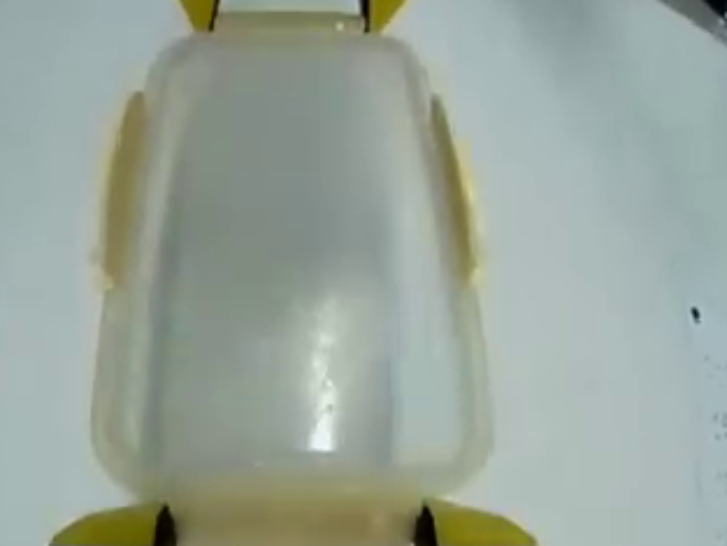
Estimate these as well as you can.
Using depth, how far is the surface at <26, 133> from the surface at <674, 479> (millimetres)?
456
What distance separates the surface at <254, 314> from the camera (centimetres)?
18.7
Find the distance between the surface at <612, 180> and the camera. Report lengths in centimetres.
33.7
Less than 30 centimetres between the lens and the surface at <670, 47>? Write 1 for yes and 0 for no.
0
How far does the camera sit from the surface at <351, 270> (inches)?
8.1
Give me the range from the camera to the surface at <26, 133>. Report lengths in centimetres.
23.2
